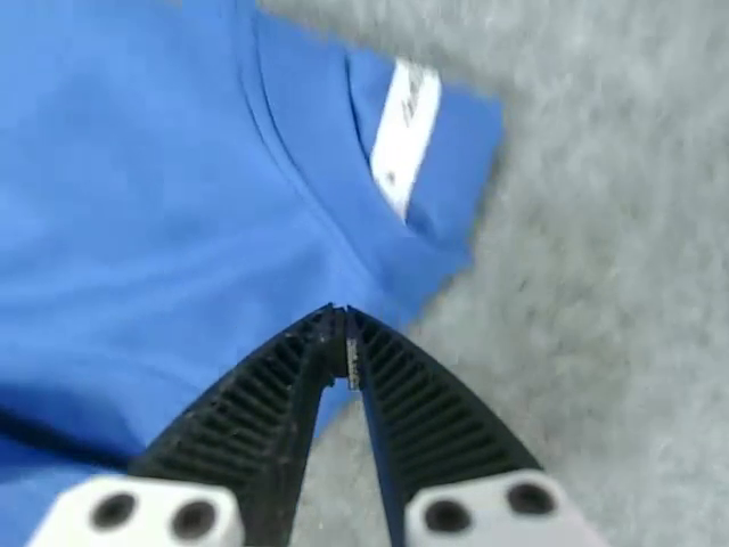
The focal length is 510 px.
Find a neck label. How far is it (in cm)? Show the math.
Location: (404, 127)
Endpoints: (387, 199), (422, 68)
Size in the image = √((422 − 387)² + (199 − 68)²) = 136 px
True size ≈ 3.5 cm
Depth = focal length × true size ÷ size in the image = 510 × 3.5 ÷ 136 = 13.1 cm
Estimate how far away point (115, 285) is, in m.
0.155
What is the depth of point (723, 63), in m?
0.131
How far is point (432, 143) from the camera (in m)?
0.137
